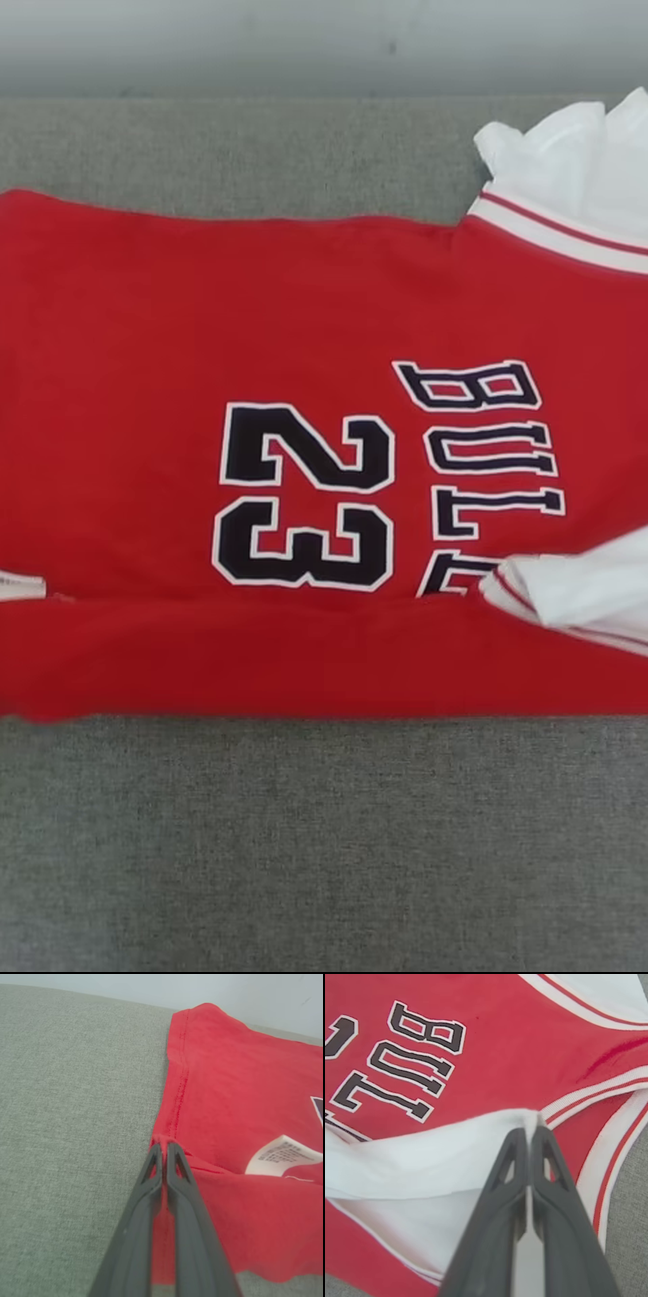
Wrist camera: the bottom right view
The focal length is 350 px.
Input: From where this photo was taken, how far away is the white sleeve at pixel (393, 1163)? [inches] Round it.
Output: approximately 6 in
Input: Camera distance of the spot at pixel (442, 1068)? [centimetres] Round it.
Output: approximately 24 cm
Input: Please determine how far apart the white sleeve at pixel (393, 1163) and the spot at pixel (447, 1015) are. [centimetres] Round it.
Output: approximately 15 cm
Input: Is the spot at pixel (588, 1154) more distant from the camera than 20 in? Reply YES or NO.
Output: NO
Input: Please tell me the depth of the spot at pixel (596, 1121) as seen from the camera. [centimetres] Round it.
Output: approximately 22 cm
